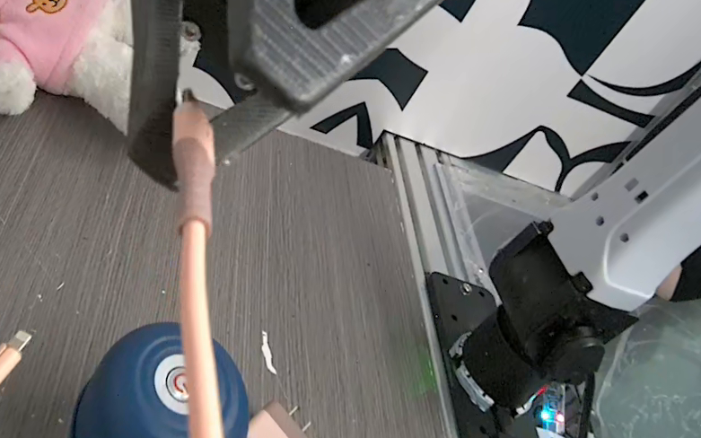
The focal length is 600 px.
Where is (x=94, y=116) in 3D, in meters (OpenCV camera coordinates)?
(-0.256, -0.096, 0.560)

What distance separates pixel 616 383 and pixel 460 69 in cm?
34.1

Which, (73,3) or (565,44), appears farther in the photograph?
(565,44)

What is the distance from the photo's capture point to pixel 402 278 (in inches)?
24.87

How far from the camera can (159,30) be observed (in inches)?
5.29

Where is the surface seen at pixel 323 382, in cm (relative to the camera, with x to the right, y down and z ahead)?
(-2.6, 11.7, 49.9)

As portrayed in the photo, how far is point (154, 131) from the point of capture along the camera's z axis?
0.400 feet

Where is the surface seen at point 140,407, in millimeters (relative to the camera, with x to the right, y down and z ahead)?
(-100, 84, 281)

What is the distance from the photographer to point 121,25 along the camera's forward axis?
1.796 feet

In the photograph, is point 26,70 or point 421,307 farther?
point 421,307

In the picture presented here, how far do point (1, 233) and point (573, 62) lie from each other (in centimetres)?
65.1

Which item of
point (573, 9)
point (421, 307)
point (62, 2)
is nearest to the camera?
point (62, 2)

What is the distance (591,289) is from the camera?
1.497 ft

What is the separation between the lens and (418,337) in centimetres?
58.9

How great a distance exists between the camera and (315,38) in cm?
10.6

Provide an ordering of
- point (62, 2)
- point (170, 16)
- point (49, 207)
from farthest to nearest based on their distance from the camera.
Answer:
1. point (62, 2)
2. point (49, 207)
3. point (170, 16)

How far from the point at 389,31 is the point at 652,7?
2.351 feet

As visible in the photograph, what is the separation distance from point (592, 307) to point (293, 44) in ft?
1.337

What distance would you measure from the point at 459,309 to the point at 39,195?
0.399 m

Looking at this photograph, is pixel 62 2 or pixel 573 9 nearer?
pixel 62 2

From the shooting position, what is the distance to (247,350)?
18.88 inches

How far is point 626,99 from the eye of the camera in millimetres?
812

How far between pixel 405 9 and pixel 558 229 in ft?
1.252
